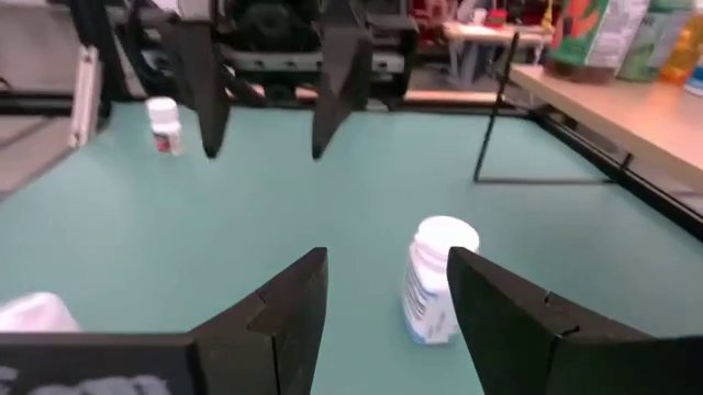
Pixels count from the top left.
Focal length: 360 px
Determine whether the gripper is lined up with the white bottle seen at <445, 232> to a tolerance of 2 inches. Return a boolean.
Answer:
False
Along the tool's pointing axis, how far past the tip is the white bottle seen at <445, 232>?
Answer:
Roughly 4 inches.
